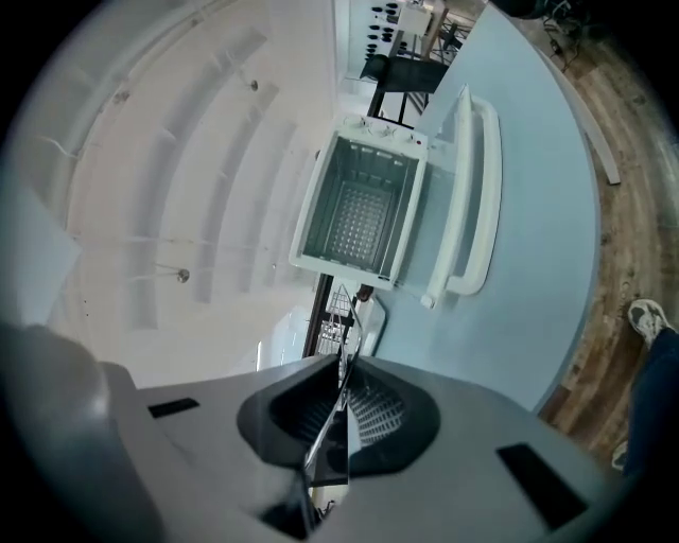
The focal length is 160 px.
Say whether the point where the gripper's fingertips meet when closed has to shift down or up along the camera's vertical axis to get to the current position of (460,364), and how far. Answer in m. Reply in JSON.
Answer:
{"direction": "down", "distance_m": 0.039}

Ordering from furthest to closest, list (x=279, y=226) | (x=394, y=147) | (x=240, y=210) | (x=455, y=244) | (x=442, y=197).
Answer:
(x=279, y=226)
(x=240, y=210)
(x=394, y=147)
(x=442, y=197)
(x=455, y=244)

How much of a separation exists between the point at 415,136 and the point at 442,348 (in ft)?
1.547

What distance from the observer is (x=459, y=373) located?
0.424ft

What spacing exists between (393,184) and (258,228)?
14.203 ft

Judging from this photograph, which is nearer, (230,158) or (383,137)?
(383,137)

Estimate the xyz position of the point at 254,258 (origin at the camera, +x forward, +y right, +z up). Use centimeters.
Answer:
(409.0, -245.5, 50.8)

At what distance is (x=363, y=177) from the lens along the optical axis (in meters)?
0.511

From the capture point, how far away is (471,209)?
16.9 cm

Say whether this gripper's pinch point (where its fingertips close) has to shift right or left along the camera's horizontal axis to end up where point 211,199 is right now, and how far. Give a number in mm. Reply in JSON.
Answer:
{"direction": "left", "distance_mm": 2543}

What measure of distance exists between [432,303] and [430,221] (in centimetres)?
23.0

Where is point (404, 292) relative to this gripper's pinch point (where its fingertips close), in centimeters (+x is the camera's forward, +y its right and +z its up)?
(23.6, 14.4, 1.8)

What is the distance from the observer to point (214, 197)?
2476mm

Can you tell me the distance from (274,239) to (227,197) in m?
1.976

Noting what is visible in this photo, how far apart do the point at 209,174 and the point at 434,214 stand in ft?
12.095

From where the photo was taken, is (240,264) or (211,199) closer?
(211,199)

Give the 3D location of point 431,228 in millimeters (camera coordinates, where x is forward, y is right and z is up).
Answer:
(290, 176, 96)

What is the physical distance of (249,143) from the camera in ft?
8.716

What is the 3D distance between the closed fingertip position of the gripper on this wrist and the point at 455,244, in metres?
0.146

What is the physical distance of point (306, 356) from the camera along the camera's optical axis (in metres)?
1.005

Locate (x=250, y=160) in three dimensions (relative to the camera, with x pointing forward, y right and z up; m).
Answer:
(2.910, -2.110, 2.663)

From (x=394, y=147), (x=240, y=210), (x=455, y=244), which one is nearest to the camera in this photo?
(x=455, y=244)

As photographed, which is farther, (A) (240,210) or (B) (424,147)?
(A) (240,210)

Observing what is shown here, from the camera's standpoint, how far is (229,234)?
3148 millimetres

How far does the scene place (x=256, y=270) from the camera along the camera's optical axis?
169.38 inches

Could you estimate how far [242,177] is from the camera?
2909mm

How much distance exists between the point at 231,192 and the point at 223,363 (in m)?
3.323
